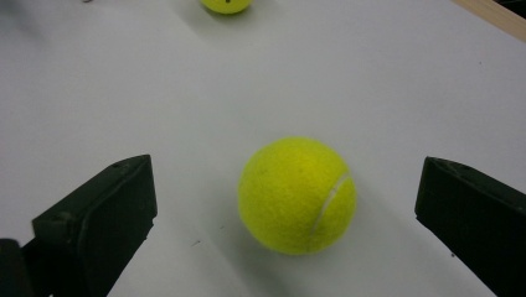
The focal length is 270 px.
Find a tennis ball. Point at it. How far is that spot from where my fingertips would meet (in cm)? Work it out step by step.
Where the fingertips would meet: pixel (283, 163), depth ≈ 11.2 cm
Tennis ball: pixel (297, 192), depth ≈ 12.5 cm
Ahead = object depth − fingertip depth = 12.5 − 11.2 = 1.3 cm
Right of the fingertips ≈ 0.7 cm
Down from the fingertips ≈ 1.4 cm
Distance = √(ahead² + right² + down²) = √(1.3² + 0.7² + 1.4²) = 2.0 cm
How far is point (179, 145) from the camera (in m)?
0.203
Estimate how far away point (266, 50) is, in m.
0.256
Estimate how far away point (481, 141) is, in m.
0.224
